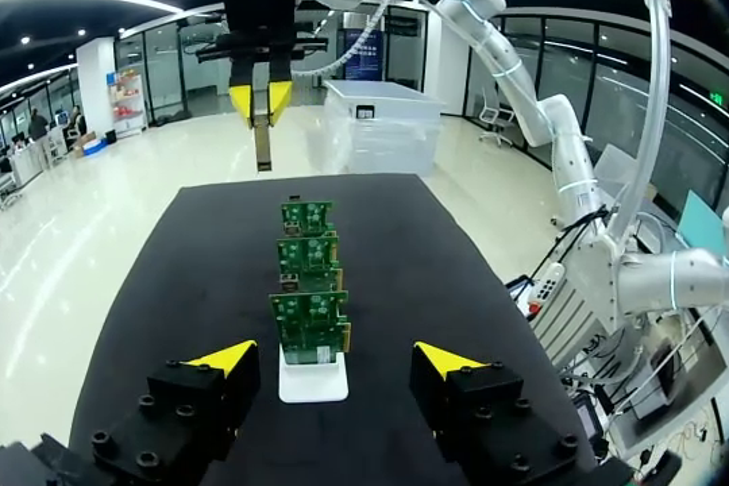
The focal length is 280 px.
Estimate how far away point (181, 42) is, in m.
3.87
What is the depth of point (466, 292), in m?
0.44
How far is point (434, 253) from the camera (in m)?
0.52
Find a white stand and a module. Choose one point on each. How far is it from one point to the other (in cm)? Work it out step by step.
White stand: pixel (303, 384), depth ≈ 30.2 cm
Module: pixel (315, 330), depth ≈ 25.7 cm
Offset in the image plane ≈ 8.7 cm
Depth offset = 30.2 − 25.7 = 4.5 cm
Distance = √(offset in the image plane² + depth offset²) = √(8.7² + 4.5²) = 9.8 cm
